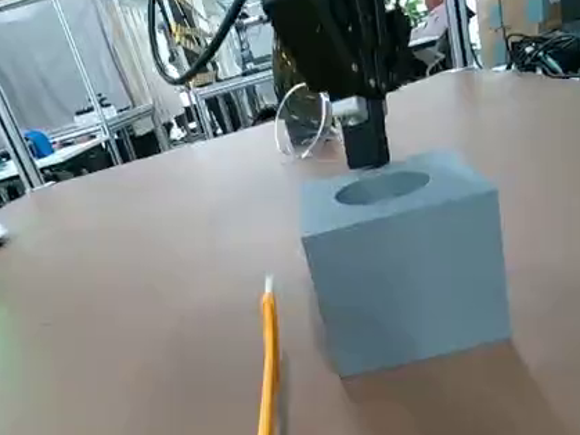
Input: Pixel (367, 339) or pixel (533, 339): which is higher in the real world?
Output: Pixel (367, 339) is higher.
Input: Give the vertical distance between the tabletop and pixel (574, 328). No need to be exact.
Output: Its height is 0 cm.
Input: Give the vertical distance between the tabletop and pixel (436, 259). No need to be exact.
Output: It's 5 cm up.
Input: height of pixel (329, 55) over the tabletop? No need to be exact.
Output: Its height is 15 cm.
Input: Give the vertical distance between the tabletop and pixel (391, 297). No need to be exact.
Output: It's 4 cm up.
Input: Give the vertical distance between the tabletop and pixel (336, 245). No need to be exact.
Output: It's 7 cm up.
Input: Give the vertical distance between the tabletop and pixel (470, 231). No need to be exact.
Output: It's 6 cm up.
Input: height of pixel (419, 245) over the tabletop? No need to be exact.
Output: Its height is 6 cm.
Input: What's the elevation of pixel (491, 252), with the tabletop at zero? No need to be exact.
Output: It's 5 cm up.
